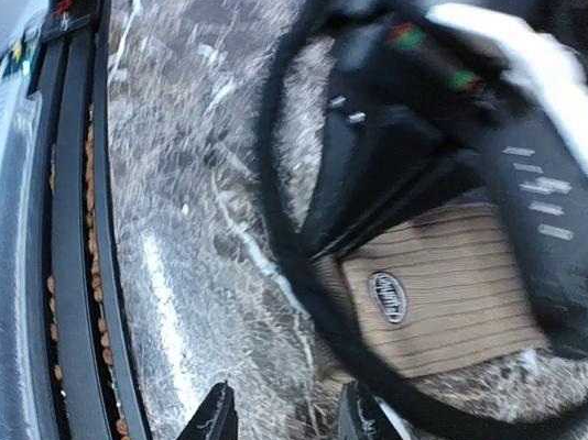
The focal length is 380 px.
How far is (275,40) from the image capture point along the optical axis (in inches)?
10.32

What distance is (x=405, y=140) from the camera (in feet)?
0.355

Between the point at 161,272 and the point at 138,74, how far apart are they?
0.164 m

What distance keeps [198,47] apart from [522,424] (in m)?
0.312

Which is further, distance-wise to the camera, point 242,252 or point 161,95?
point 161,95

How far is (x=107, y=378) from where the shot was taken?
0.148m

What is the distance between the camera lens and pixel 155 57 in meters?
0.261

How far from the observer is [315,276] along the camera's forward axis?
0.556 feet

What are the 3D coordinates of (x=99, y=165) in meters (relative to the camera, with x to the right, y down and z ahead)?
(-0.119, -0.033, 0.209)

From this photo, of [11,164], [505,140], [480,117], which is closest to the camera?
[505,140]

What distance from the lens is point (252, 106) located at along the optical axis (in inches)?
8.91

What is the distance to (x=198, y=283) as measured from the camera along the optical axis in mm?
170

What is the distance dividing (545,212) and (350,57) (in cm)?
6.3

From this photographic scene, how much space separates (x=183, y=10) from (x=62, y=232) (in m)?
0.231

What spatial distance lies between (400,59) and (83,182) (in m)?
0.195

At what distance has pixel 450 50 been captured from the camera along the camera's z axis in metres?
0.092

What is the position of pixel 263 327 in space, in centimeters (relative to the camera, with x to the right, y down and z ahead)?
(-1.3, 4.7, 15.9)

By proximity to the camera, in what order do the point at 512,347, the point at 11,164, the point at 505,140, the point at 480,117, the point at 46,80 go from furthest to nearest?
the point at 46,80 → the point at 11,164 → the point at 512,347 → the point at 480,117 → the point at 505,140

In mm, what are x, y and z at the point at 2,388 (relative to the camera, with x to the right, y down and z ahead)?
(-146, 87, 138)

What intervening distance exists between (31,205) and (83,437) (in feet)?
0.463

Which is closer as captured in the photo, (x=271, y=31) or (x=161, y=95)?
(x=161, y=95)

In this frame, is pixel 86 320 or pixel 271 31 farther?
pixel 271 31

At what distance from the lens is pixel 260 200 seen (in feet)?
0.626
